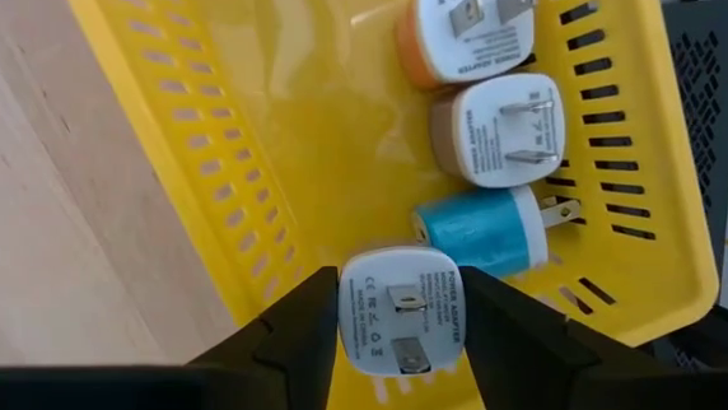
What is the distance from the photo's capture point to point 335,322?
93mm

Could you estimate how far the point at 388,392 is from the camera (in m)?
0.11

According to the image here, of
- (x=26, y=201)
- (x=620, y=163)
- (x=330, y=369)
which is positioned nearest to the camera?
(x=330, y=369)

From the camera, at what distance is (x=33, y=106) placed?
13.3 cm

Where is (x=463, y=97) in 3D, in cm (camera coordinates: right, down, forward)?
(2.7, -2.9, 11.2)

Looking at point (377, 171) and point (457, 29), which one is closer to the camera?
point (457, 29)

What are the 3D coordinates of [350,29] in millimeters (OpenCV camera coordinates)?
(-5, -58, 139)

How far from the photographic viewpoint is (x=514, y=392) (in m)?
0.07

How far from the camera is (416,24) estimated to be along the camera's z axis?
10.9 cm

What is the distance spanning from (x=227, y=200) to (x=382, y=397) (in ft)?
0.22

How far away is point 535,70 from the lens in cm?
12.9

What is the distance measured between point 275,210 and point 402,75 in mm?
63

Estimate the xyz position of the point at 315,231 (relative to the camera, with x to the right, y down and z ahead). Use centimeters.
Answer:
(-1.8, 1.0, 15.0)

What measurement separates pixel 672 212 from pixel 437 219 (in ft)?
0.20

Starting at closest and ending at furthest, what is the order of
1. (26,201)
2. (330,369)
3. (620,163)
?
(330,369), (620,163), (26,201)

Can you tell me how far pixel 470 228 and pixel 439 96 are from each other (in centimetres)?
4.8

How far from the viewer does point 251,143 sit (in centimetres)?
13.9

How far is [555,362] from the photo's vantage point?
0.202 feet

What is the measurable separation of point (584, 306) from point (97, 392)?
123mm

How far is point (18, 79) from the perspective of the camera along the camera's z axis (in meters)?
0.13

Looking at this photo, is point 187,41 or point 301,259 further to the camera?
point 301,259

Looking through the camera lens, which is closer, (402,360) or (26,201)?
(402,360)

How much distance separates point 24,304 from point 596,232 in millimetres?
197
